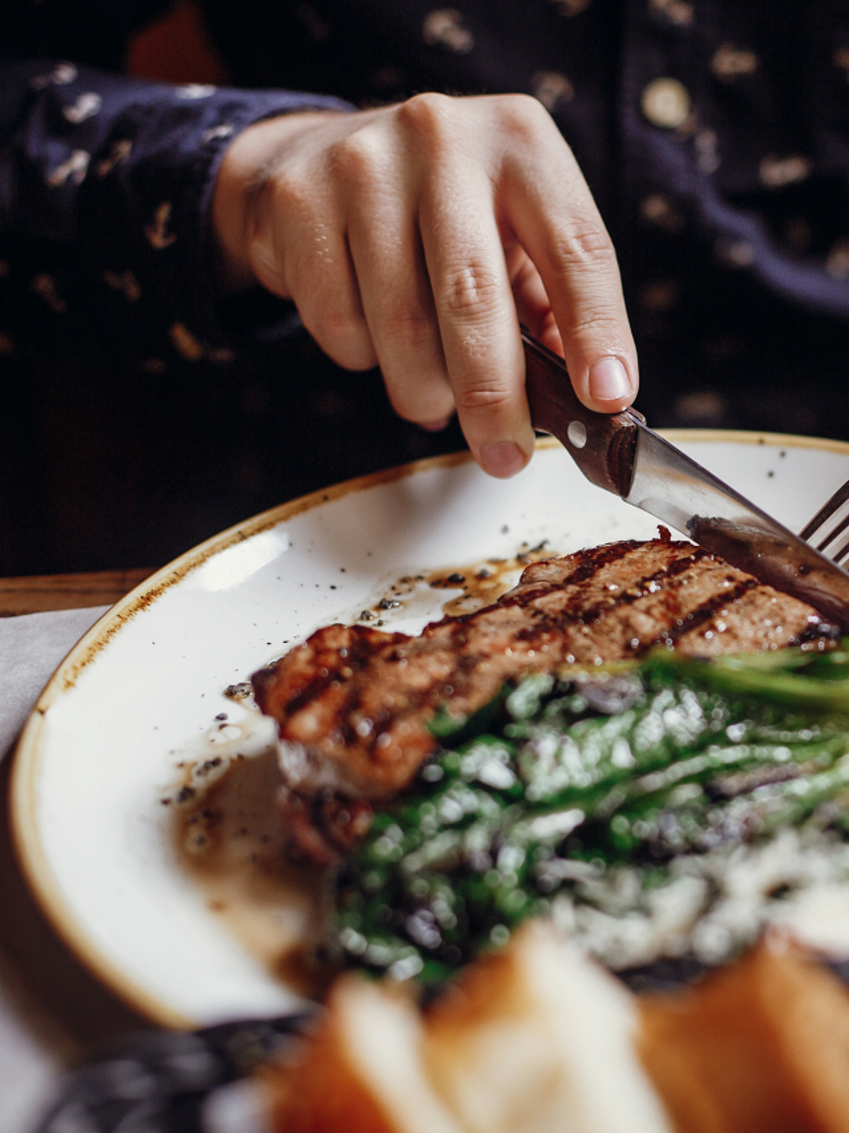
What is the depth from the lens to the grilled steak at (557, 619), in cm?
58.2
